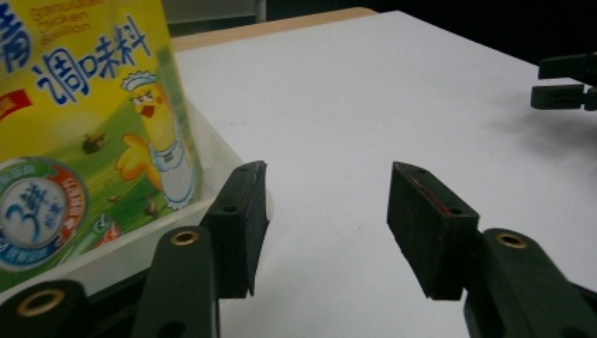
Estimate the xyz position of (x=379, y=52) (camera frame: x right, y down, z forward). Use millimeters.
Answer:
(121, -175, 459)

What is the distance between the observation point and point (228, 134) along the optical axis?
291 mm

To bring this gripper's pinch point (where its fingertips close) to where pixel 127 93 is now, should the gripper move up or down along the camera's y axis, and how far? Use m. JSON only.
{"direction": "up", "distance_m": 0.044}

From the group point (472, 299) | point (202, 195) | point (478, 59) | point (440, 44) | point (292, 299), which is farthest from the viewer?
point (440, 44)

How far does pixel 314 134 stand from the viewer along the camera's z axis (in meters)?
0.303

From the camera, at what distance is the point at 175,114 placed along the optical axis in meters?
0.183

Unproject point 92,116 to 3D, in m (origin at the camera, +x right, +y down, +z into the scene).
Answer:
(-0.090, -0.023, 0.133)

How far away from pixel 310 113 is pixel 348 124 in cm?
4.3

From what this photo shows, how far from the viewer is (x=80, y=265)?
0.124 m

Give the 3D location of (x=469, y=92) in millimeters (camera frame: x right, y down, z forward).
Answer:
(222, -100, 395)

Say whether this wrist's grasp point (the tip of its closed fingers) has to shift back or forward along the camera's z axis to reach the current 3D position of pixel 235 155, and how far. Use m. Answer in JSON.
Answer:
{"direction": "forward", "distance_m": 0.081}

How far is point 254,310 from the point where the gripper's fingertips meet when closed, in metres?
0.106

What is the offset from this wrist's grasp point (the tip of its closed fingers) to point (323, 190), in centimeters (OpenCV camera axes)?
(1.0, 1.0, 13.7)

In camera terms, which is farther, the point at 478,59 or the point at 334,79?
the point at 478,59

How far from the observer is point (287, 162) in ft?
0.890

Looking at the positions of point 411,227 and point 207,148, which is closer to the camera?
point 411,227

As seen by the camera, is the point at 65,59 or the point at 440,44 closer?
the point at 65,59

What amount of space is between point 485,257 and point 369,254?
0.504 feet

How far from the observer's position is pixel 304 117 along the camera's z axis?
32.2cm

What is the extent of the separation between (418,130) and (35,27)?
30.9 cm

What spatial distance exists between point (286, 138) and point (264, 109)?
0.054m

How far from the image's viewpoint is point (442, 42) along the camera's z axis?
0.510 m

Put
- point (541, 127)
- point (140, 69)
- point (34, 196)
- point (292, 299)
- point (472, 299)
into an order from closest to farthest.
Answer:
point (472, 299)
point (34, 196)
point (140, 69)
point (292, 299)
point (541, 127)

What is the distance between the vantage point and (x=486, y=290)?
64 millimetres

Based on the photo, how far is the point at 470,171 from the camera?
0.285 meters

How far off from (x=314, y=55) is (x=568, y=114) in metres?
0.329

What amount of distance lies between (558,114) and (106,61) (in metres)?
0.471
